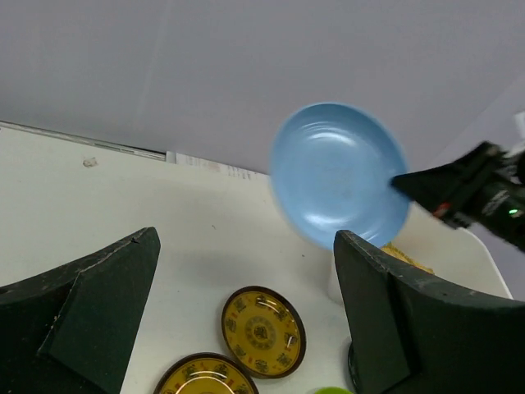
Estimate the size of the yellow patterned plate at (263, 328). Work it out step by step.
Real size ≈ 15.0 cm
Edges: (234, 292), (293, 370)
Size in pixels = sqrt((293 - 234)^2 + (370 - 292)^2) = 98 px
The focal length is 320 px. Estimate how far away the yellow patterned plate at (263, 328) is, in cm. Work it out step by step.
Depth = focal length * real size / size in pixels = 320 * 15.0 / 98 = 49.0 cm
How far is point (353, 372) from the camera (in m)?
0.536
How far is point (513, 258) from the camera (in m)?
0.736
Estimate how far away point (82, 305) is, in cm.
8.7
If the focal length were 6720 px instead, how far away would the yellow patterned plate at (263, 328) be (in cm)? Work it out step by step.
Depth = focal length * real size / size in pixels = 6720 * 15.0 / 98 = 1028.6 cm
